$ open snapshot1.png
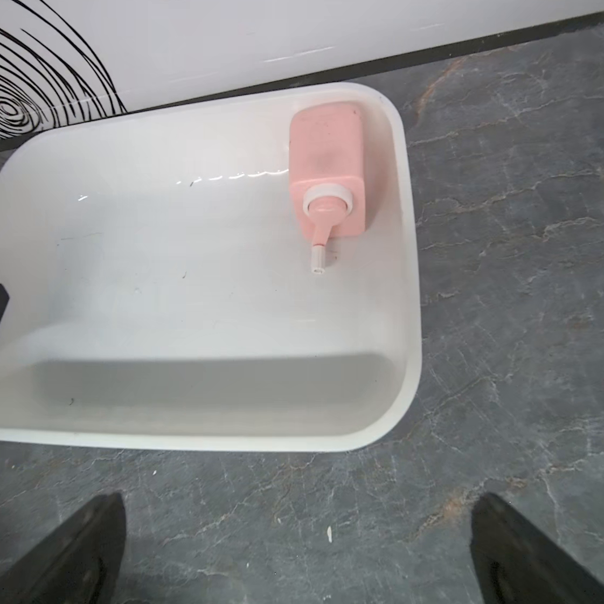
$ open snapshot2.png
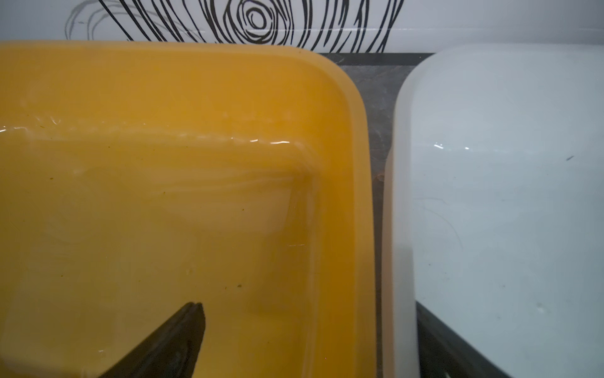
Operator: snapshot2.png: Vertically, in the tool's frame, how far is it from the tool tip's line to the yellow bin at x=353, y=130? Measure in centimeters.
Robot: 6.6 up
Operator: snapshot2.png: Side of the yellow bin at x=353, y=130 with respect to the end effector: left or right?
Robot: right
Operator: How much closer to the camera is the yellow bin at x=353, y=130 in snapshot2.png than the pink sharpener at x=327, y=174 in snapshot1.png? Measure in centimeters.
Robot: 14.0
